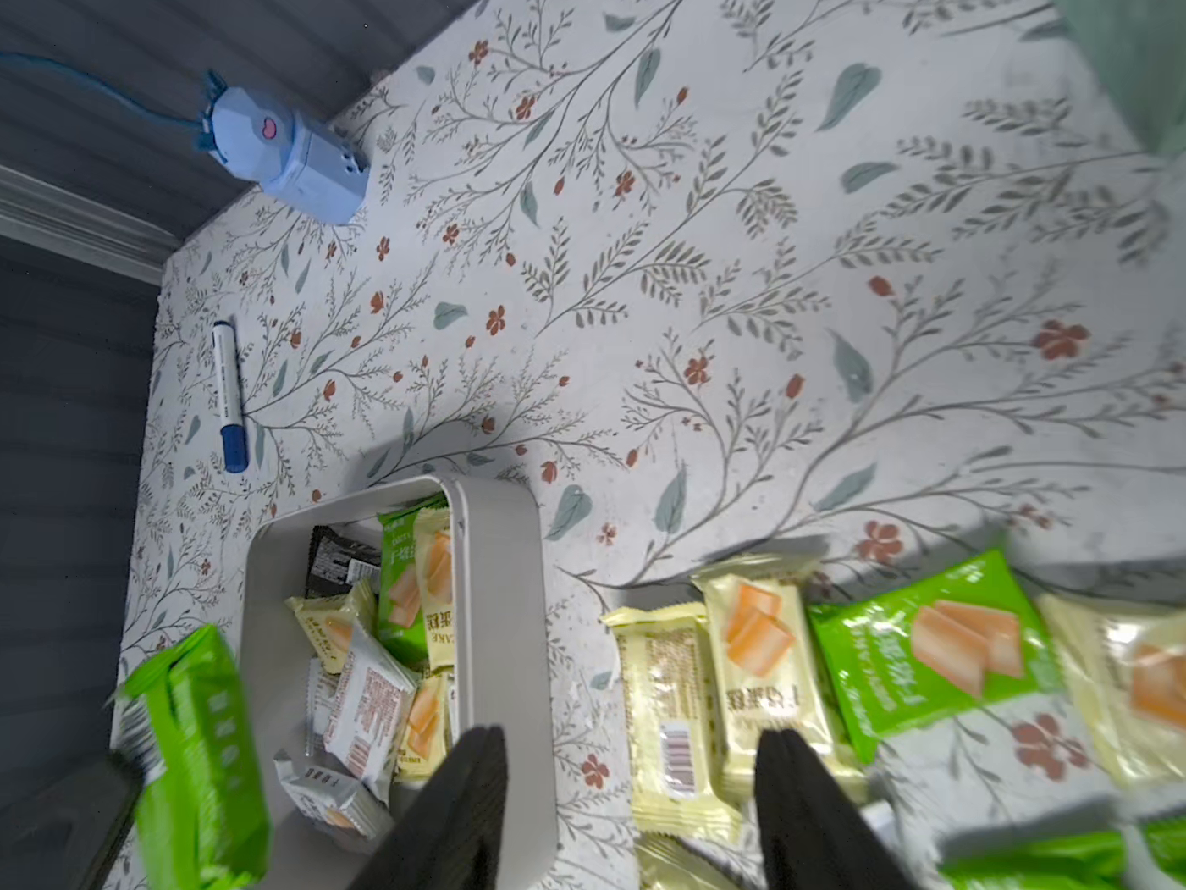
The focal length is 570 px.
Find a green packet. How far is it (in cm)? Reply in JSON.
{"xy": [183, 727], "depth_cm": 17.9}
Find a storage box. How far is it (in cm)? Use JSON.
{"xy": [499, 607], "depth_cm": 27.3}
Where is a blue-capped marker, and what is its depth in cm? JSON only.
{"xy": [234, 434], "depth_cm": 49.2}
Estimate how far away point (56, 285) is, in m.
0.616
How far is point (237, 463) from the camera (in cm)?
48.4
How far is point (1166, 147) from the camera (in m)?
0.191
